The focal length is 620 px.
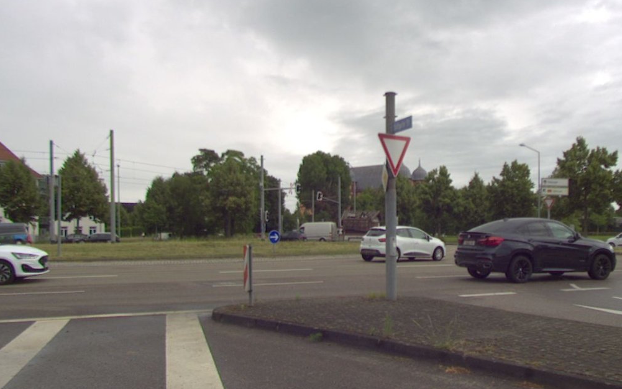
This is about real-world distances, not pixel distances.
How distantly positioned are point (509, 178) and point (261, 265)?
173 ft

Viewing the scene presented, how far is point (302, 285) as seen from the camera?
1565 centimetres

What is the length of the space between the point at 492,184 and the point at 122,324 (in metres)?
61.7

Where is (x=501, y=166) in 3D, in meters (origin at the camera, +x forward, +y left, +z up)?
(67.75, -21.12, 3.06)

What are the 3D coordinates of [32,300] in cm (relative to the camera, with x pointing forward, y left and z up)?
(1297, 571, -213)

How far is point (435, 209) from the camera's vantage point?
2993 inches

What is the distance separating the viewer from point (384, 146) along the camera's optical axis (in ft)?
36.1

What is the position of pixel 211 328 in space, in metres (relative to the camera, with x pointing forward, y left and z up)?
(9.02, 1.44, -1.90)

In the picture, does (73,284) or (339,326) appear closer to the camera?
(339,326)

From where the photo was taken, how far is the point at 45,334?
8.80 metres

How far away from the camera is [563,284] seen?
609 inches

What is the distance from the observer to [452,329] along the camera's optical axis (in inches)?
282

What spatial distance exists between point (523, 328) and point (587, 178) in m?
54.4

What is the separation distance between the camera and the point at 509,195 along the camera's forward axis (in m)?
66.5

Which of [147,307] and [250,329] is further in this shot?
[147,307]

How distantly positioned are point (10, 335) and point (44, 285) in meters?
8.36

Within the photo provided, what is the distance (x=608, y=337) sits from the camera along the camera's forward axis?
6.43m

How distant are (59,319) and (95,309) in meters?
1.23

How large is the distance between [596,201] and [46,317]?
55197mm

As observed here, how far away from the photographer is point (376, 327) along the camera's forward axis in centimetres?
758

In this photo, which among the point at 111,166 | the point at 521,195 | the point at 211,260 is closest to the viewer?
the point at 211,260

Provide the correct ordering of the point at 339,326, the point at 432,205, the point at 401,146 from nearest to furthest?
the point at 339,326 → the point at 401,146 → the point at 432,205

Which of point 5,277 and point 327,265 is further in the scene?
point 327,265
